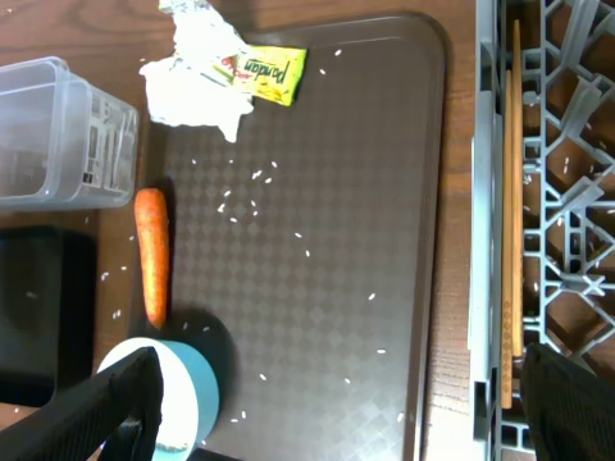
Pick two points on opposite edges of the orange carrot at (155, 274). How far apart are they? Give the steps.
Actual size ≈ 13.5 cm
Endpoints: (149, 188), (159, 326)
Size in pixels = √((159 - 149)² + (326 - 188)²) = 138 px
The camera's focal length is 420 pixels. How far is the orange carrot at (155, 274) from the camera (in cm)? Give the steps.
Distance from the camera = focal length · actual size / size in pixels = 420 · 13.5 / 138 = 41.1 cm
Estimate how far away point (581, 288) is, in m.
0.278
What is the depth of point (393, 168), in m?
0.346
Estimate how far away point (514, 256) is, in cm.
28.5
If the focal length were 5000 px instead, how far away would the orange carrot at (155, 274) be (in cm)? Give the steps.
Distance from the camera = focal length · actual size / size in pixels = 5000 · 13.5 / 138 = 489.1 cm
